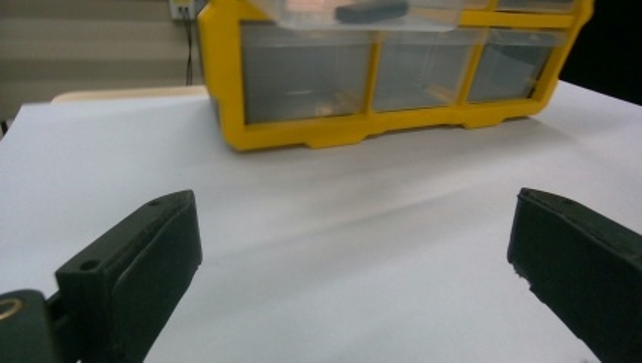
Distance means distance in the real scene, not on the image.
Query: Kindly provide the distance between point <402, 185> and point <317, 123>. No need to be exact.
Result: The distance is about 93 mm.
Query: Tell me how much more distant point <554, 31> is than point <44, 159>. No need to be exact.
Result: It's 99 mm farther away.
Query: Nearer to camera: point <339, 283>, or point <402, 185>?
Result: point <339, 283>
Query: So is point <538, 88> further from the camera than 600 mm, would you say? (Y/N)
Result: N
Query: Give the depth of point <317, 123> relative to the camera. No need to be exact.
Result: Estimated at 296 mm.
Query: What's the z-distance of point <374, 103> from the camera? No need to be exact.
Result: Close to 322 mm.
